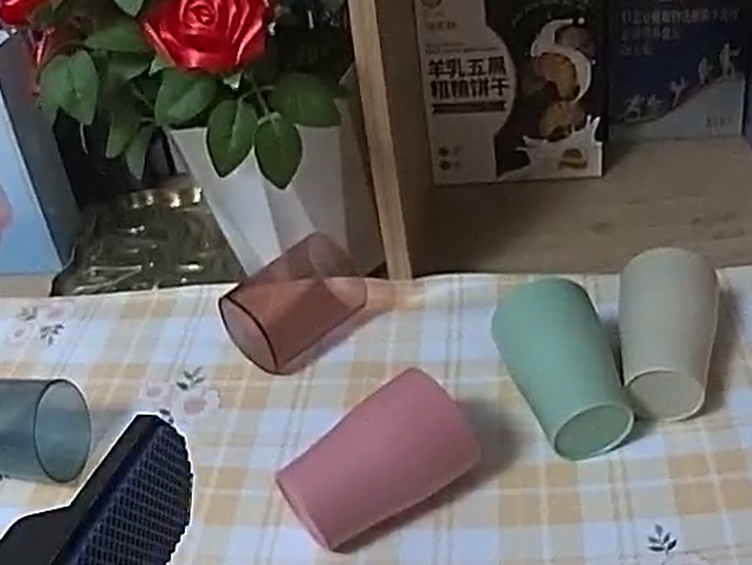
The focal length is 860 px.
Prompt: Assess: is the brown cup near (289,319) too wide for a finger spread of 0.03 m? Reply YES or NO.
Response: YES

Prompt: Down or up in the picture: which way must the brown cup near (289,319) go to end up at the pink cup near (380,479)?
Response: Down

